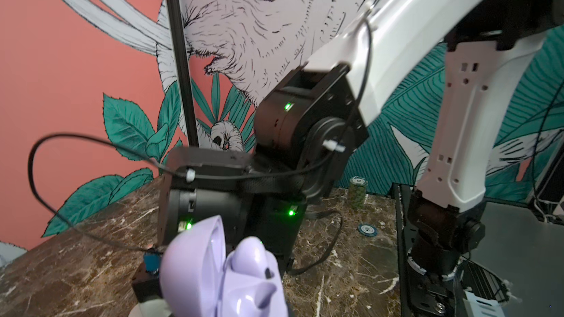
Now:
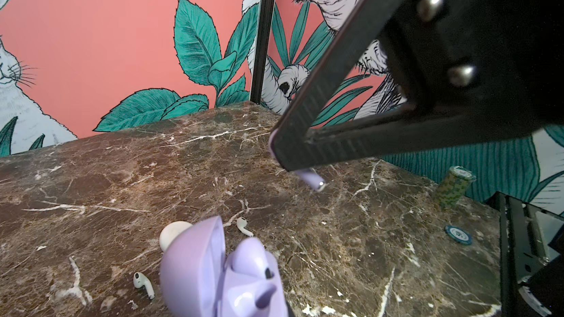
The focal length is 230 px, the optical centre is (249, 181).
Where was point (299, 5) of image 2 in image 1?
[210, 76]
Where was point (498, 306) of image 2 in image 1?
[397, 278]
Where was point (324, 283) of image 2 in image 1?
hidden
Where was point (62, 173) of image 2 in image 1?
[18, 293]
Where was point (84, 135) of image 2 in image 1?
[33, 245]
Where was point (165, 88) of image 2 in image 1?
[107, 174]
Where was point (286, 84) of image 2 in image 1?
[218, 138]
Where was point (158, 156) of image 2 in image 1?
[113, 243]
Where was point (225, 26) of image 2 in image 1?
[151, 107]
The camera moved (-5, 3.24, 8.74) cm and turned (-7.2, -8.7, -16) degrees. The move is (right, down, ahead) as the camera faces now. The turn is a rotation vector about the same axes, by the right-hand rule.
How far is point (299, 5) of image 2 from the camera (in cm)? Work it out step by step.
Match in image 1: (210, 76)
Lens distortion: small, but non-square pixels can throw off triangulation
Depth by eye: about 68.3 cm
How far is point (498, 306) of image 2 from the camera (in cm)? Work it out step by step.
Match in image 1: (397, 278)
Lens distortion: small, but non-square pixels can throw off triangulation
Depth by eye: about 29.7 cm
